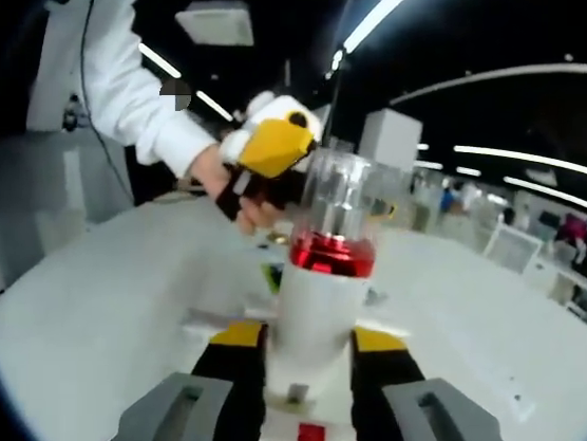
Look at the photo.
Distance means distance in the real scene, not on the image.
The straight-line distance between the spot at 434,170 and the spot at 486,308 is five thousand one hundred sixty-one millimetres.
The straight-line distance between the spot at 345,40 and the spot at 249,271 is two thousand eight hundred ninety-nine millimetres.
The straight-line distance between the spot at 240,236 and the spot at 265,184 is two hundred forty-one millimetres.
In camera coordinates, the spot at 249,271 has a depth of three hundred six millimetres.
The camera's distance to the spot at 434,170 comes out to four thousand three hundred forty-five millimetres.
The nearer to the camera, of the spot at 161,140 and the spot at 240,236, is the spot at 161,140.
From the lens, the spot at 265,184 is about two hundred six millimetres away.
